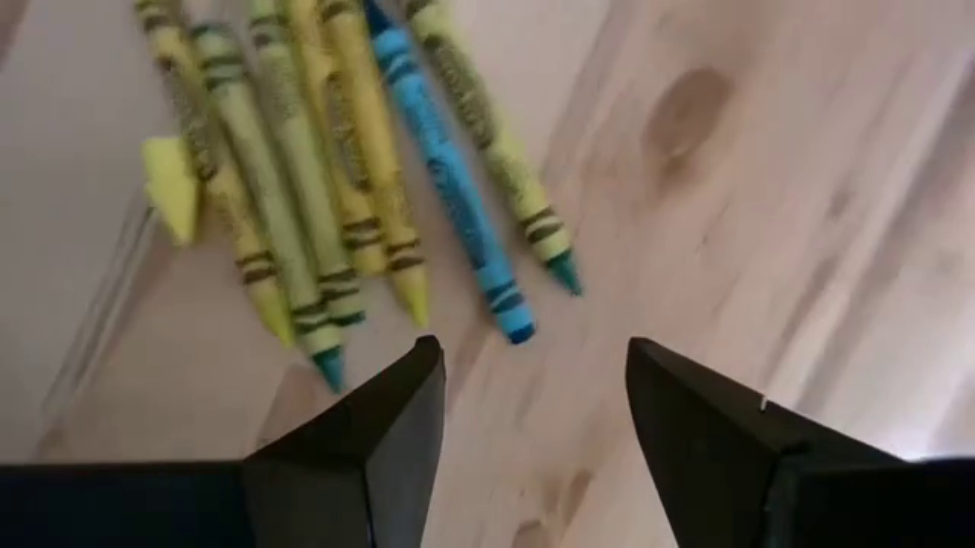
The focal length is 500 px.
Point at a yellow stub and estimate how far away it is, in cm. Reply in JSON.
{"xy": [174, 184], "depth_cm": 11.6}
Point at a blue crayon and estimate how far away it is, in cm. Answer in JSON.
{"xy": [404, 78], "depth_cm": 11.5}
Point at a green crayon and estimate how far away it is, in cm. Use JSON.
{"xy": [224, 70], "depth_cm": 11.2}
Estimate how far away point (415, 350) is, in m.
0.094
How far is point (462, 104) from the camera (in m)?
0.120
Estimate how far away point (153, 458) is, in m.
0.129
